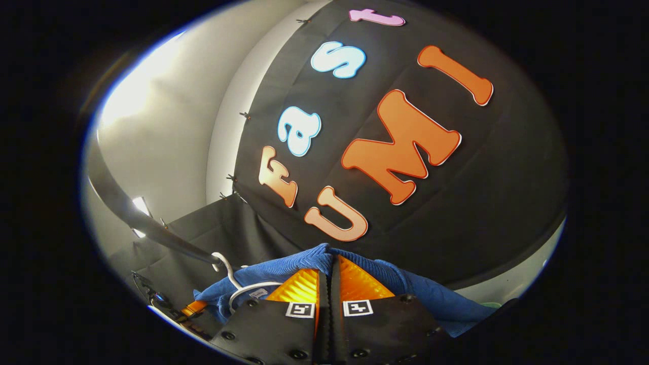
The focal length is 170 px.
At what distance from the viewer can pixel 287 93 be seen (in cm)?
67.0

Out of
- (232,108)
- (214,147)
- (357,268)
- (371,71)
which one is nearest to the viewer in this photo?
(357,268)

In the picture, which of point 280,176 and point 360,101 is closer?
point 360,101

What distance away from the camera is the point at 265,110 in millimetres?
783

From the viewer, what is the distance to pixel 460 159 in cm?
39.4

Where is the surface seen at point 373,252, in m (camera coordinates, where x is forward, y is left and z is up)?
(0.705, -0.233, -0.361)

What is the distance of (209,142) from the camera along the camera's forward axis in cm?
119.3

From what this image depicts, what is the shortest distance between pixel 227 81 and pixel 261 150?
0.885 metres

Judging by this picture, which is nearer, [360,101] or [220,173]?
[360,101]

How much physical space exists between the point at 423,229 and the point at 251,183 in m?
1.019

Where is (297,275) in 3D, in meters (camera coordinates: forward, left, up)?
(0.104, 0.022, -0.076)

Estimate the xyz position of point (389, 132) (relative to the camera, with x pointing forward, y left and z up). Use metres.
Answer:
(0.494, -0.214, 0.208)

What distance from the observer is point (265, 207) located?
97.1 cm

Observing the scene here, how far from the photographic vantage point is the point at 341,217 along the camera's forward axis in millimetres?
719

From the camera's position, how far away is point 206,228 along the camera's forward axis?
766mm

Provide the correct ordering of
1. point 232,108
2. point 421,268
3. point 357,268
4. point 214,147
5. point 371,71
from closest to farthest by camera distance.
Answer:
1. point 357,268
2. point 371,71
3. point 421,268
4. point 232,108
5. point 214,147

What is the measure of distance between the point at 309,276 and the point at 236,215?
1114mm

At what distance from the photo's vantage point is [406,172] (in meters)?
0.512

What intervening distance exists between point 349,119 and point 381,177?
269 mm

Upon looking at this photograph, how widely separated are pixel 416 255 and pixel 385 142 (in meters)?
0.592

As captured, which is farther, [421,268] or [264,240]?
[264,240]

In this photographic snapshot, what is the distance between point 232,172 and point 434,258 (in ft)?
4.748

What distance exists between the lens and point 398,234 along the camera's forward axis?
0.621 meters
